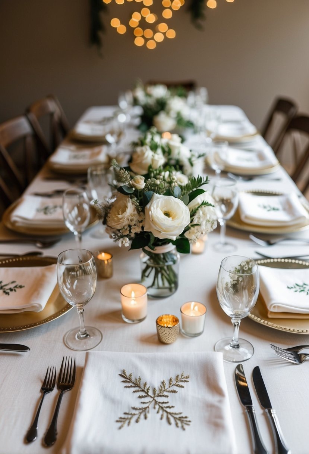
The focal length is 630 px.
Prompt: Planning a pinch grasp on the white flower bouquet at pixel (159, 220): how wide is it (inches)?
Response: Around 9.7 inches across.

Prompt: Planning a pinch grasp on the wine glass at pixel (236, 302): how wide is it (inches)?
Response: Around 2.5 inches across.

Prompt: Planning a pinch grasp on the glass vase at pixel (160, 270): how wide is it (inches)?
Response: Around 3.0 inches across.

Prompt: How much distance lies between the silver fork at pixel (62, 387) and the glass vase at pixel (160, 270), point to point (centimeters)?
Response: Best guess: 33.3 centimeters.

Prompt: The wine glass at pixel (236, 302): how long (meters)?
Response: It's about 0.190 meters long.

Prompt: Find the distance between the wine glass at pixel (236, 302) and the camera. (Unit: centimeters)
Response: The camera is 112.3 centimeters from the wine glass at pixel (236, 302).

